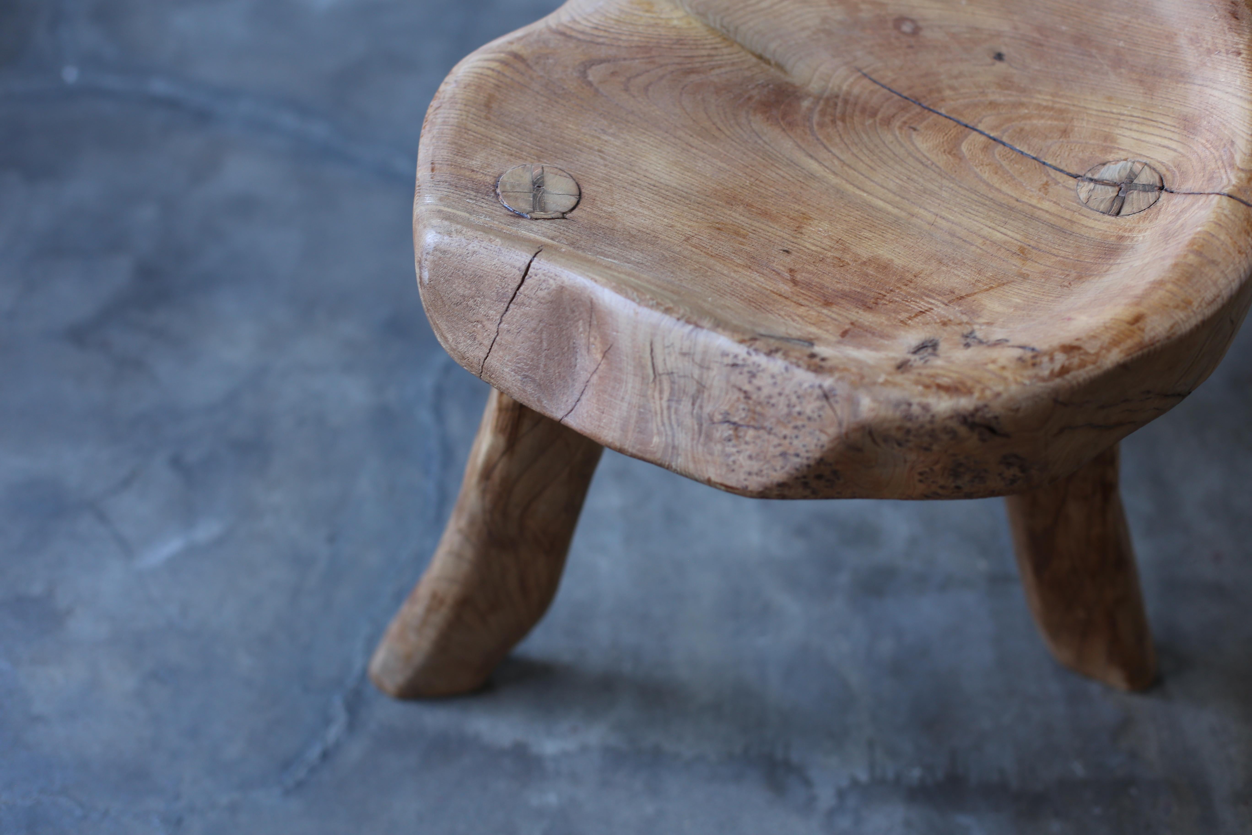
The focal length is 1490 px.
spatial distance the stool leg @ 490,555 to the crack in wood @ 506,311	186 millimetres
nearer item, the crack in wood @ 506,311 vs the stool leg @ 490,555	The crack in wood
